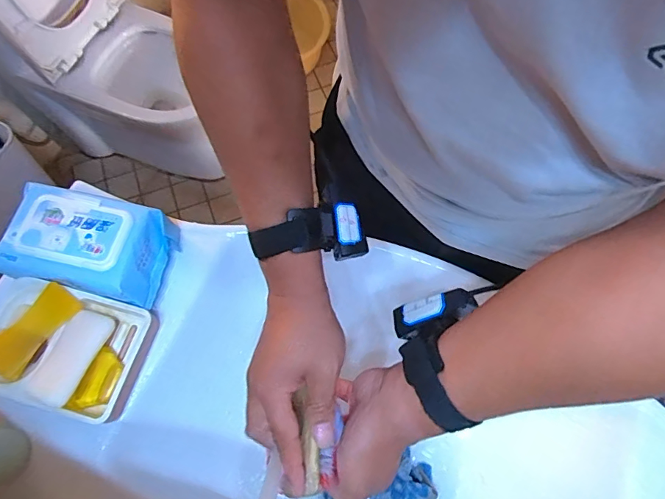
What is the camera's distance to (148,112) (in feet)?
4.580

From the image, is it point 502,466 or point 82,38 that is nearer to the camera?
point 502,466

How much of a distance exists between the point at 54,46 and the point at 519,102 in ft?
4.259

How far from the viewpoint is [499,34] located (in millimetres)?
236

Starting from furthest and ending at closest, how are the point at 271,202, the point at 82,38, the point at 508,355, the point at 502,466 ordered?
the point at 82,38 → the point at 502,466 → the point at 271,202 → the point at 508,355

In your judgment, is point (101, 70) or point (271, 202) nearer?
point (271, 202)

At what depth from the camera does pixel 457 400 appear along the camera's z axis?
0.318 metres

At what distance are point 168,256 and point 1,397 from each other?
0.221 metres

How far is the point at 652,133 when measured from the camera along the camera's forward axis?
216 mm

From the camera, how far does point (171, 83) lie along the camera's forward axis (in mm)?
1465

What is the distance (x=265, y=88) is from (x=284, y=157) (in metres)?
0.053

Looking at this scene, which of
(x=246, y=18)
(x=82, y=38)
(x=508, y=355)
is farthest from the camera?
(x=82, y=38)

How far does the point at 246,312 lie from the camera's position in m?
0.635

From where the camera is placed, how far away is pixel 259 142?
0.342 metres

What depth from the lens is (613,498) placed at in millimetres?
470

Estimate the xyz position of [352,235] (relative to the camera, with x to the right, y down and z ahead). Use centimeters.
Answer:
(1.8, -1.2, 40.2)

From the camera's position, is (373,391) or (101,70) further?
(101,70)

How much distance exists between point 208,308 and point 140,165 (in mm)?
1201

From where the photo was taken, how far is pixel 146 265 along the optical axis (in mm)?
526

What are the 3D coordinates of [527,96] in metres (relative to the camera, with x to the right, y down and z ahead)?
(0.114, -0.089, 0.258)

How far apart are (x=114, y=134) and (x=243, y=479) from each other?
3.959 feet

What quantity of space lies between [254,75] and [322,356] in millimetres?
221

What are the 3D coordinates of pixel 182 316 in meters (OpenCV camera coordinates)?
(-0.186, 0.083, 0.558)
